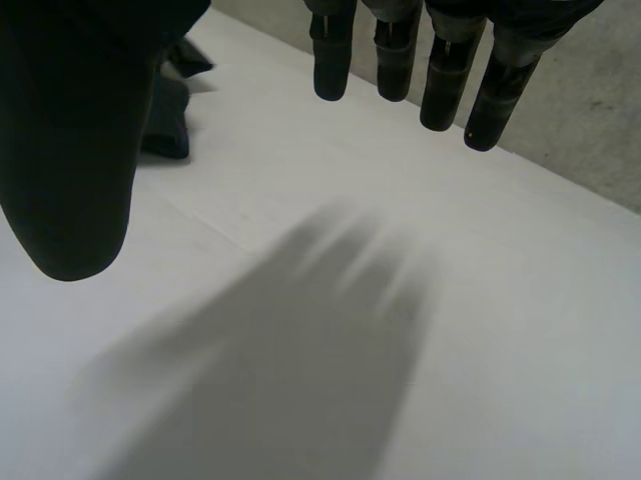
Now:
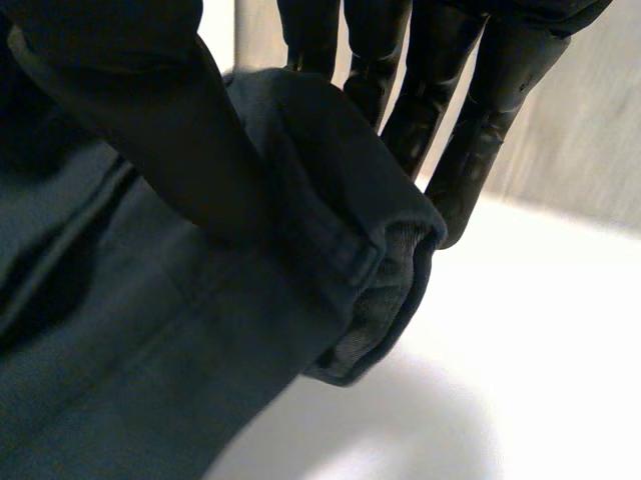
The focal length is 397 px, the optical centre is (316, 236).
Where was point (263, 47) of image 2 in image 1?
out of view
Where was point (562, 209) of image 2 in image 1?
[367, 71]
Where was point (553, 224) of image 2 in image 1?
[358, 81]
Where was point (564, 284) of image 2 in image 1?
[347, 114]
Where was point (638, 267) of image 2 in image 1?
[399, 113]
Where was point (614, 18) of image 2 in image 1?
out of view
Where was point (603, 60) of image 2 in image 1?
out of view
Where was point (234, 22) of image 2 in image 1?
out of view
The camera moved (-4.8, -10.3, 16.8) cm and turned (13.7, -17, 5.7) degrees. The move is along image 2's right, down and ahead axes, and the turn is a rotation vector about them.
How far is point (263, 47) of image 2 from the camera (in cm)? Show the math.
Same point in image 1: out of view, so can't triangulate
Estimated depth: about 75.3 cm
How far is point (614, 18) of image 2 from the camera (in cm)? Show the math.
Same point in image 1: out of view, so can't triangulate
Estimated depth: about 42.2 cm
